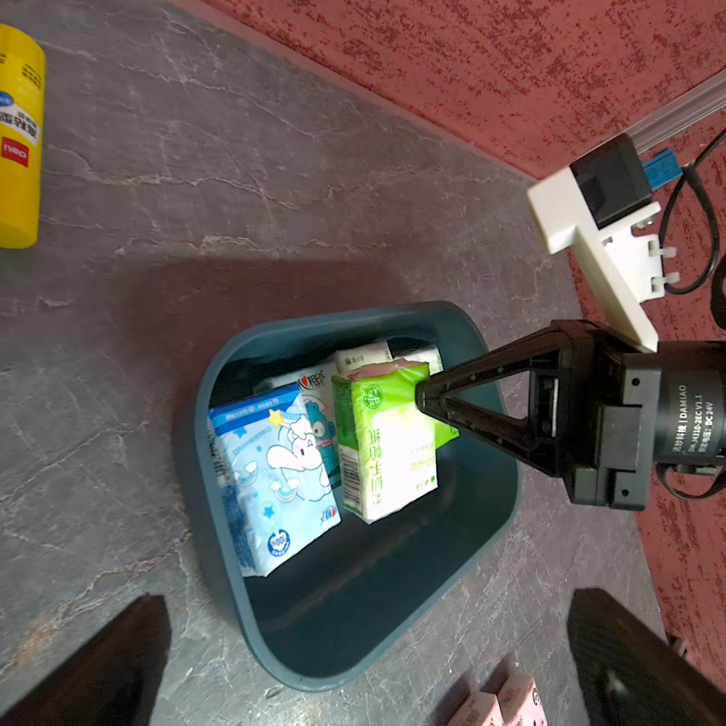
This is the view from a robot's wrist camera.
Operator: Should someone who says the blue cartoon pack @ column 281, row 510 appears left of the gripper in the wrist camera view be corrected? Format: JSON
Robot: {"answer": "no"}
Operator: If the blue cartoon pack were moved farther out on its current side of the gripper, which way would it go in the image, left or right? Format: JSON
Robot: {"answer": "left"}
